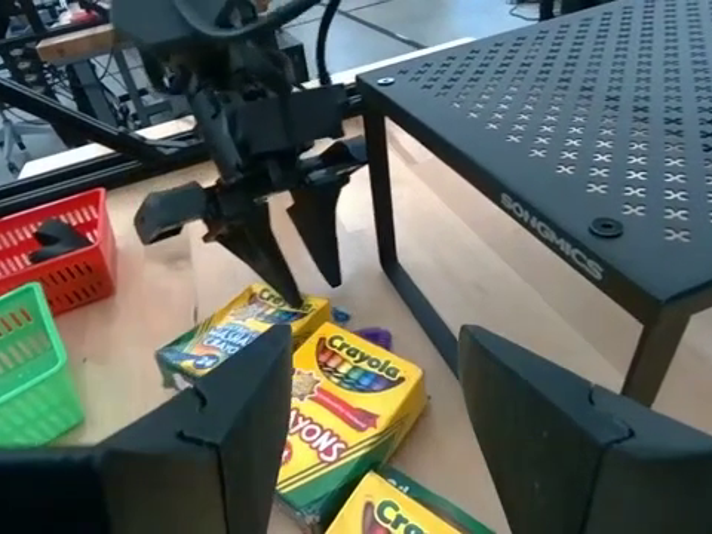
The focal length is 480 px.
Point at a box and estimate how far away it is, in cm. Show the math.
Pixel: (257, 310)
Edge pixels: (156, 358), (324, 298)
Size in pixels = sqrt((324 - 156)**2 + (358 - 298)**2) = 178 px
Physical size ~ 11.6 cm
Depth = focal length * physical size / size in pixels = 480 * 11.6 / 178 = 31.3 cm
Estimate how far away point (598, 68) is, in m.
0.240
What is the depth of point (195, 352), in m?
0.310
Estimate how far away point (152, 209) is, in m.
0.301
